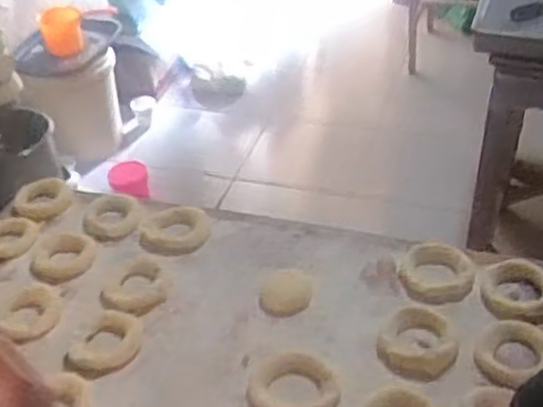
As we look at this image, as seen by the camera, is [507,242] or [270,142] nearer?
[507,242]

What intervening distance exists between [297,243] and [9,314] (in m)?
0.285

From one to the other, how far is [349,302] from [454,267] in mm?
104

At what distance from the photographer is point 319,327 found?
2.192 ft

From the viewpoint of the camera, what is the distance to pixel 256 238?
77.5cm

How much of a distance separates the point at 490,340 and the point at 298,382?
0.166 metres

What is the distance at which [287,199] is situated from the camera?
2505 mm

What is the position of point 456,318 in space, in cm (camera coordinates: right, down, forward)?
(16.0, 10.0, 66.8)

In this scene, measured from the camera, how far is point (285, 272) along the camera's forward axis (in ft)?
2.411

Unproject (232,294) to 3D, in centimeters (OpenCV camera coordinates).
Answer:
(-3.6, 8.6, 71.7)

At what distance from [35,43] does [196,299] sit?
2069 millimetres

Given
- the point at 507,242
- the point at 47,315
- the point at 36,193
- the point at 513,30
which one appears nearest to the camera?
the point at 47,315

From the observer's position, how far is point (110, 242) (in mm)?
791

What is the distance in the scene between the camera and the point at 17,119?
1.878 meters

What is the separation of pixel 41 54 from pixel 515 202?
1.629 m

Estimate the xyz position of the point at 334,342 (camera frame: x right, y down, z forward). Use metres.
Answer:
(0.053, 0.119, 0.653)

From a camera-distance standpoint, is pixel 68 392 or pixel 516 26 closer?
pixel 68 392

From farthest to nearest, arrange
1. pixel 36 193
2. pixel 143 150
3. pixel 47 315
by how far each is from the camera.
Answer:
pixel 143 150
pixel 36 193
pixel 47 315

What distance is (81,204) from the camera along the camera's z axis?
2.715ft

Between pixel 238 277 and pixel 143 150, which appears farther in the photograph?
pixel 143 150

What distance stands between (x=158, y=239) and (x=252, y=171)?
2.071m

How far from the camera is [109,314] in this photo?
2.278ft

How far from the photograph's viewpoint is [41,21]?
2.488 metres
